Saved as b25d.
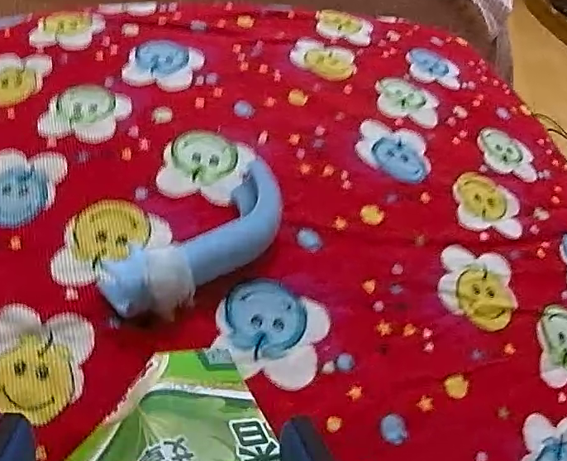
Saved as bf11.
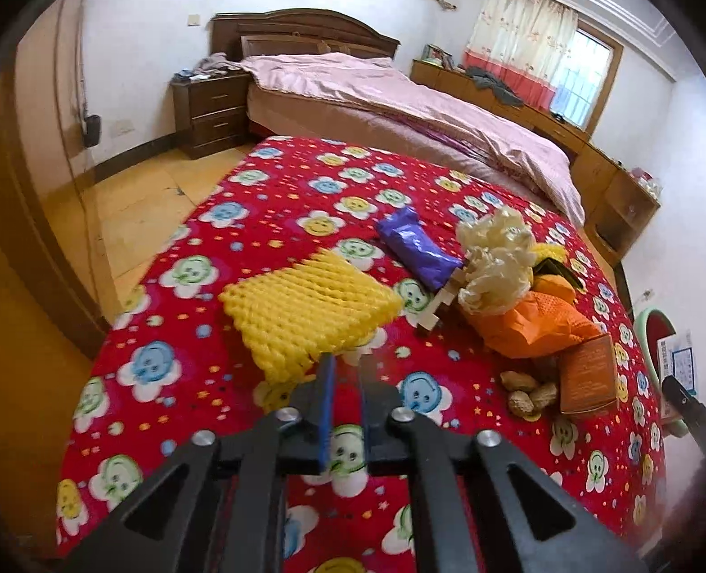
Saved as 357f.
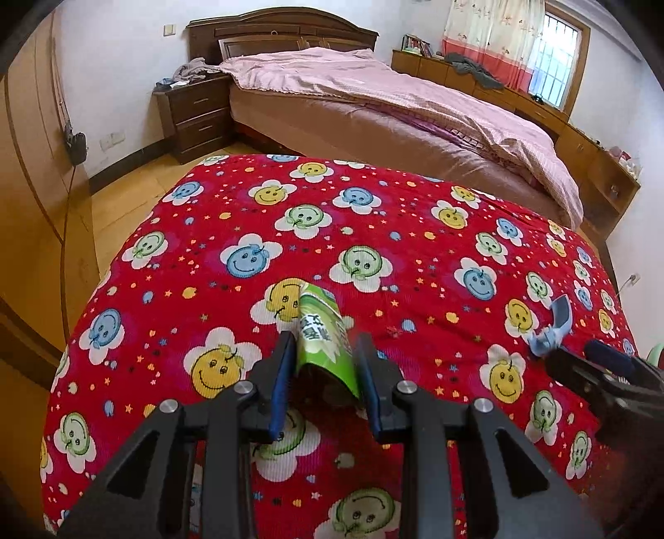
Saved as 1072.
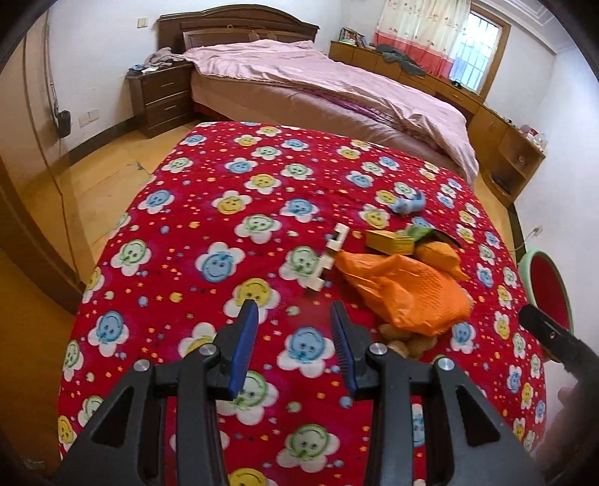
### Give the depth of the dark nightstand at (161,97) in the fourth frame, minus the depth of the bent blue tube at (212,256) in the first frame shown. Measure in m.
1.011 m

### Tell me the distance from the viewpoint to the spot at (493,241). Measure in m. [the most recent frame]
0.278 m

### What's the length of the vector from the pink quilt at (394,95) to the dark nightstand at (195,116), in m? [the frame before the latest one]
1.157 m

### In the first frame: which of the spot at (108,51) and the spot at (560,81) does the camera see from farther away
the spot at (560,81)

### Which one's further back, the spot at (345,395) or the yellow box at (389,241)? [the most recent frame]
the yellow box at (389,241)

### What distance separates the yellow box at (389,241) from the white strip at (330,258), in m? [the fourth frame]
0.056 m

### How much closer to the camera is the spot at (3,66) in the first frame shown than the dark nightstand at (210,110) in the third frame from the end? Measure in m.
1.029 m

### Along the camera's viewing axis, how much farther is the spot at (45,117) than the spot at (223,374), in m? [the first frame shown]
0.069 m

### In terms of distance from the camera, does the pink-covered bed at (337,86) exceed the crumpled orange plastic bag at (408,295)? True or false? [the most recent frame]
true

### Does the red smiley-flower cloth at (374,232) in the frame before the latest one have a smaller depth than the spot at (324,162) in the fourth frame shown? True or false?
true

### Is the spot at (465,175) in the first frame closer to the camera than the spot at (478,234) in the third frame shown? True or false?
false

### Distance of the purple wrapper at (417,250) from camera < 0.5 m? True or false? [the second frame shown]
true

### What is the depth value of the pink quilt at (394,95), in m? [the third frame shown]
0.804 m

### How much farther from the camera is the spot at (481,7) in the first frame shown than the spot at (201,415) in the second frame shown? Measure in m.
0.558 m

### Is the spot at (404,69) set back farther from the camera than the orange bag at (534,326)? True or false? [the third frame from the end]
true

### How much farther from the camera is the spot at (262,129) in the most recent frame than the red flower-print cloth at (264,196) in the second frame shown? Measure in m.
0.102 m

